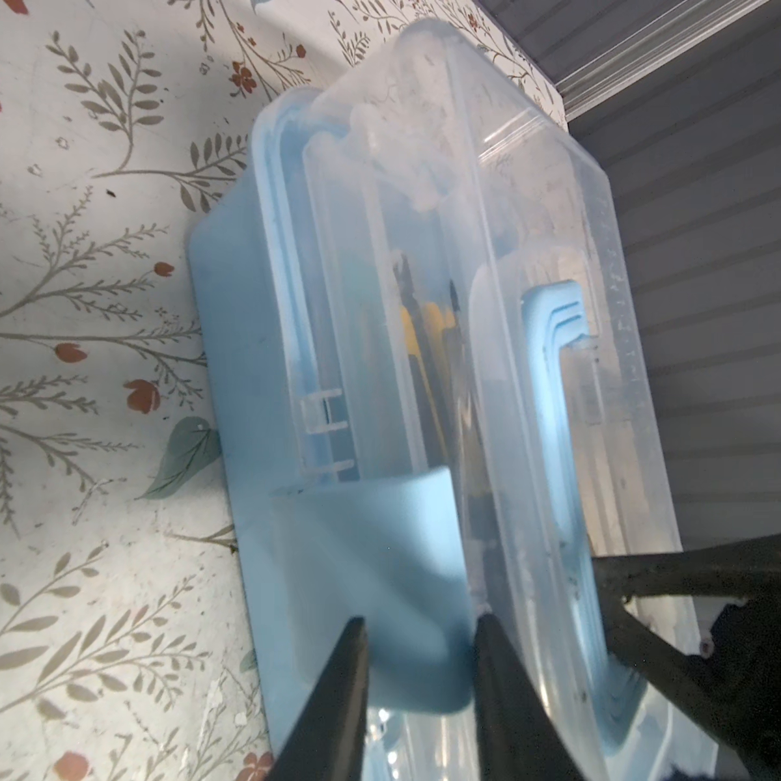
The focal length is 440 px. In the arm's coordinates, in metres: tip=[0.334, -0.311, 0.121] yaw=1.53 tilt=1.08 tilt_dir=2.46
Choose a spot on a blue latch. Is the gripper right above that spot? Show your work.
Blue latch: pixel (389, 541)
Going straight down, the gripper lands at: (416, 645)
Offset right in the image ≈ -0.010 m
Offset up in the image ≈ 0.020 m
Image right, in the arm's axes = (cos(yaw), sin(yaw)) = (cos(1.53), sin(1.53)) = (0.041, 0.999)
Image up, in the arm's axes = (-sin(yaw), cos(yaw)) = (-0.999, 0.041)
Move = offset right * image right + offset up * image up = -0.010 * (0.041, 0.999) + 0.020 * (-0.999, 0.041) = (-0.020, -0.009) m
New position = tip + move = (0.334, -0.311) + (-0.020, -0.009) = (0.314, -0.320) m
Length of the move = sqrt((-0.020)^2 + (-0.009)^2) = 0.022 m
Lined up (within 0.02 m)? 0.022 >= 0.02, so no
